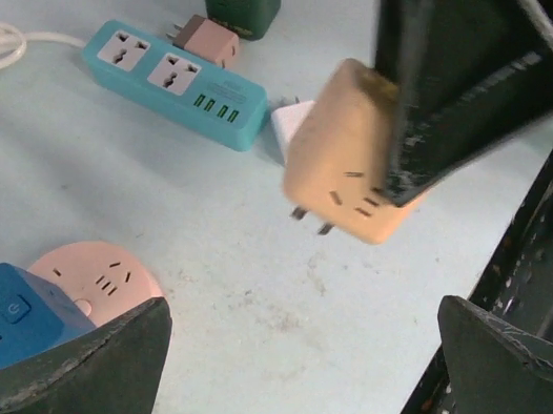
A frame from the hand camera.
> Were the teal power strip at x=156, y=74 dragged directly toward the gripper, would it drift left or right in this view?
right
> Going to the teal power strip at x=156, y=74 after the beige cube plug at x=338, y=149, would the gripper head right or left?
left
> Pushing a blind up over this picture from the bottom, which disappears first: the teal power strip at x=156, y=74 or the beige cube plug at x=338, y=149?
the beige cube plug
